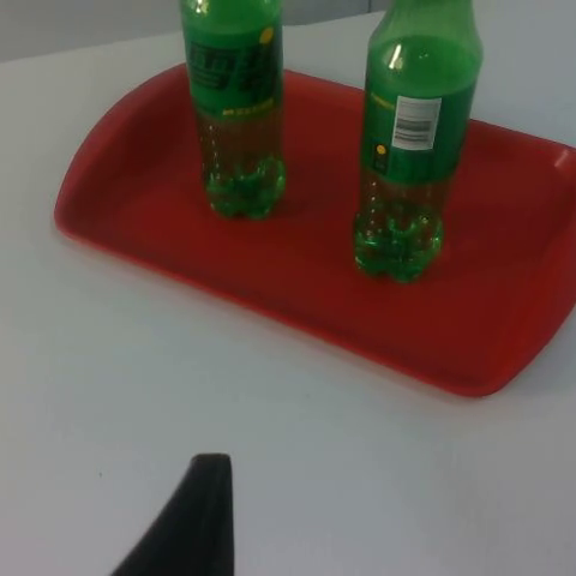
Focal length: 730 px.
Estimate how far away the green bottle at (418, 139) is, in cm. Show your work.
Physical span ≈ 5.7 cm
Edges: (362, 135), (462, 143)
Span in pixels = √((462 − 362)² + (143 − 135)²) = 100 px
Depth = focal length × physical span / span in pixels = 730 × 5.7 / 100 = 41.6 cm
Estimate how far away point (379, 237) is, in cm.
48.7
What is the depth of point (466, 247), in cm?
52.9
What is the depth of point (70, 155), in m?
0.616
